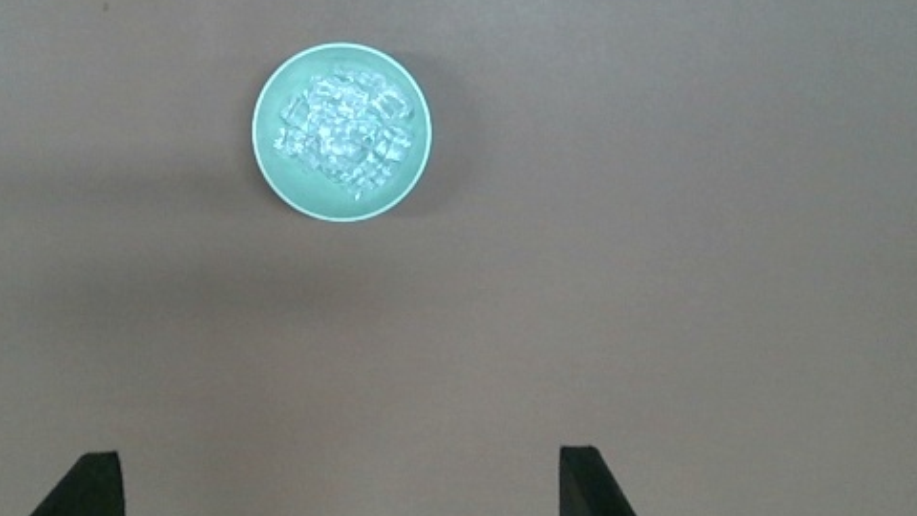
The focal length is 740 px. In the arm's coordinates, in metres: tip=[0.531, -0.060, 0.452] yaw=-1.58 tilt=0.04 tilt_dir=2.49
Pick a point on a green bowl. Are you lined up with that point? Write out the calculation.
Green bowl: at (302, 188)
Where the gripper would land: (385, 186)
Gap right in the image ~ -0.065 m
Gap up in the image ~ 0.000 m
Image right, in the arm's axes = (cos(yaw), sin(yaw)) = (cos(-1.58), sin(-1.58)) = (-0.009, -1.000)
Image up, in the arm's axes = (-sin(yaw), cos(yaw)) = (1.000, -0.009)
Move = gap right * image right + gap up * image up = -0.065 * (-0.009, -1.000) + 0.000 * (1.000, -0.009) = (0.001, 0.065) m
Target = tip + move = (0.531, -0.060) + (0.001, 0.065) = (0.532, 0.005) m
Length of the move = sqrt(0.001**2 + 0.065**2) = 0.065 m
Lined up (within 0.02 m)? 0.065 >= 0.02, so no
